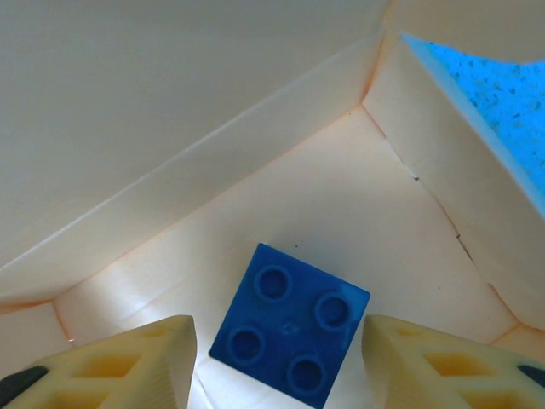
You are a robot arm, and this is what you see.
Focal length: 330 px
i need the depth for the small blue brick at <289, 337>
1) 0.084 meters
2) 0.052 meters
1
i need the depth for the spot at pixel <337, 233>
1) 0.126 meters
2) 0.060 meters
1
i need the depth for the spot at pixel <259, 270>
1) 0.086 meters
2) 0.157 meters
1
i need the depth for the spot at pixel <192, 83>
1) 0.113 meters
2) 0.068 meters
2
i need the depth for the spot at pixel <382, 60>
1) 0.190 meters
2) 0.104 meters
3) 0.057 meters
2
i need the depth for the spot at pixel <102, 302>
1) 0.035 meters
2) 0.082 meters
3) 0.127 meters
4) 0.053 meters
3
